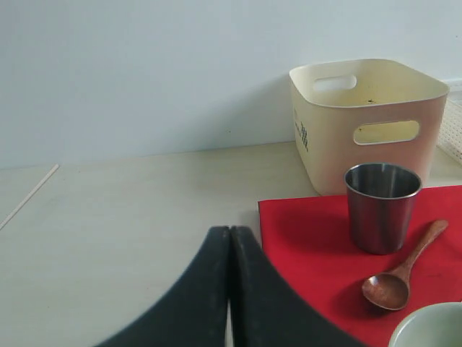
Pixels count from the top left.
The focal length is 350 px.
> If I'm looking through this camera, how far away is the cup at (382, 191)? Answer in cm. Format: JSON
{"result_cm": 39.6}
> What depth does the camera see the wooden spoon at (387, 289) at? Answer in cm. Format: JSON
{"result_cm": 32.6}
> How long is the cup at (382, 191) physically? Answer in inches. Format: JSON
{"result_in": 3.8}
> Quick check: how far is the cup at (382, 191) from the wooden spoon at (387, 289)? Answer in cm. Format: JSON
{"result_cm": 11.1}
